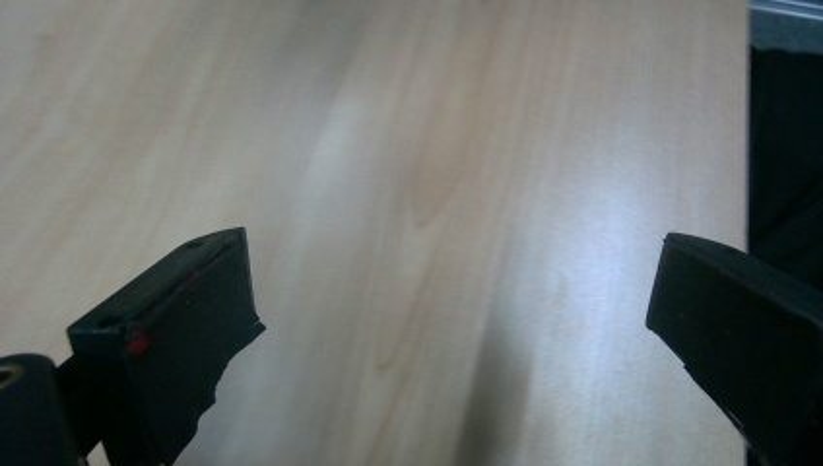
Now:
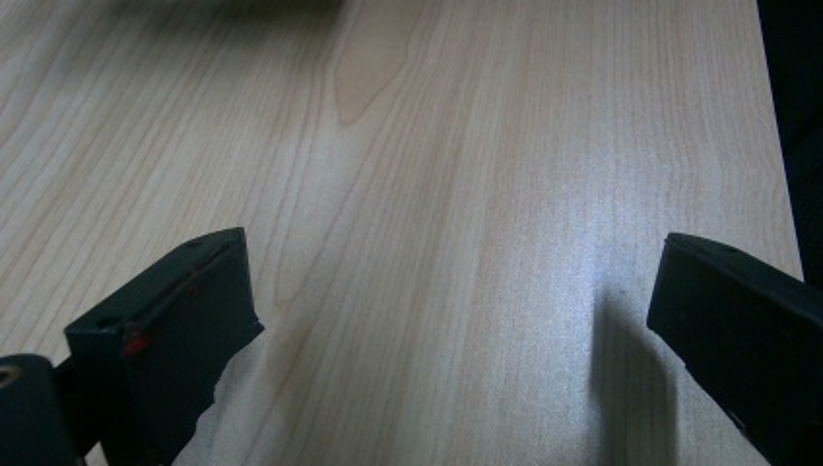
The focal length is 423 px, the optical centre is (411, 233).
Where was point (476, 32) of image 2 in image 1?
[522, 140]
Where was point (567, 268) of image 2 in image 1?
[582, 350]
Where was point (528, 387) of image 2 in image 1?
[550, 434]
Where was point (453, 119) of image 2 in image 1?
[502, 221]
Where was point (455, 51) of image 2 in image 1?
[505, 158]
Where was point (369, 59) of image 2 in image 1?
[437, 161]
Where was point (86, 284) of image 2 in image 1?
hidden
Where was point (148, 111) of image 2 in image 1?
[266, 199]
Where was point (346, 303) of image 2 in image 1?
[426, 368]
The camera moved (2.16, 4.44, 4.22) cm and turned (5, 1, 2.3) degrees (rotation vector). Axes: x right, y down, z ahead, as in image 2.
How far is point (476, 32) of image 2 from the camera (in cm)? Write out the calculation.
Same point in image 1: (522, 140)
Lens distortion: small
With the camera's turn undone = (522, 140) rotated by (-5, -1, -2.3) degrees = (509, 174)
Parallax in y = 174 - 32 = 142 px
Pixels from centre = 174 - 233 = -59 px
Depth = (focal length * move down - pixels from centre * move ahead) / parallax = (423 * 4.44 - (-59) * 4.22) / 142 = (1878.12 - (-248.98)) / 142 = 2127.1 / 142 = 15.0 cm
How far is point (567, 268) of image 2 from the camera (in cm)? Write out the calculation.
Same point in image 1: (582, 350)
Lens distortion: small
With the camera's turn undone = (582, 350) rotated by (-5, -1, -2.3) degrees = (583, 383)
Parallax in y = 383 - 268 = 115 px
Pixels from centre = 383 - 233 = 150 px
Depth = (focal length * move down - pixels from centre * move ahead) / parallax = (423 * 4.44 - 150 * 4.22) / 115 = (1878.12 - 633) / 115 = 1245.12 / 115 = 10.8 cm
